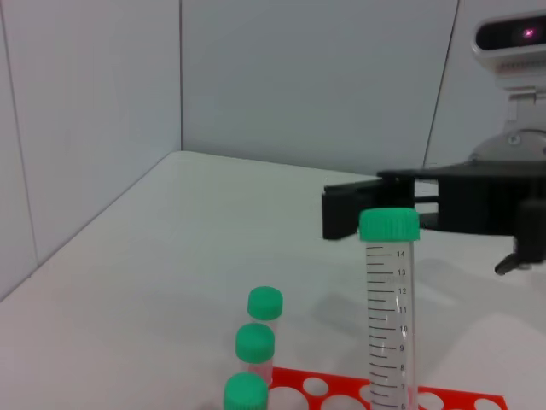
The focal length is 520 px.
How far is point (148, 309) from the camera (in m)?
0.477
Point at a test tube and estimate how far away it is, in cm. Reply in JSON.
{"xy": [254, 341], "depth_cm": 28.0}
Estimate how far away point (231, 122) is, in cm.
82.4
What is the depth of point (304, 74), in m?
0.775
